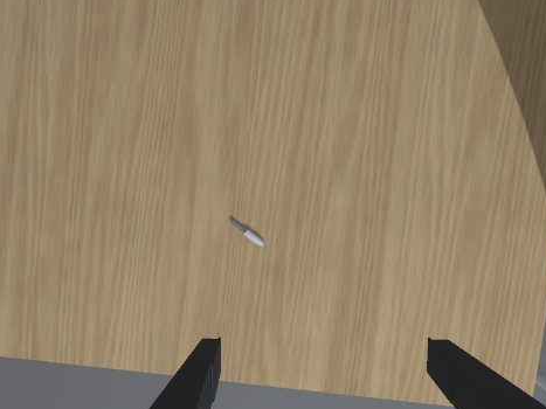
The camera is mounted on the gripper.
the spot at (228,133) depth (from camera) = 38.5 cm
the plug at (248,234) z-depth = 38.4 cm
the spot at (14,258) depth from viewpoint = 38.3 cm
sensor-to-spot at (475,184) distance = 39.7 cm
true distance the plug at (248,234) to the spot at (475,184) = 23.2 cm
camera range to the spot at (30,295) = 38.6 cm
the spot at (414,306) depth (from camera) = 40.2 cm
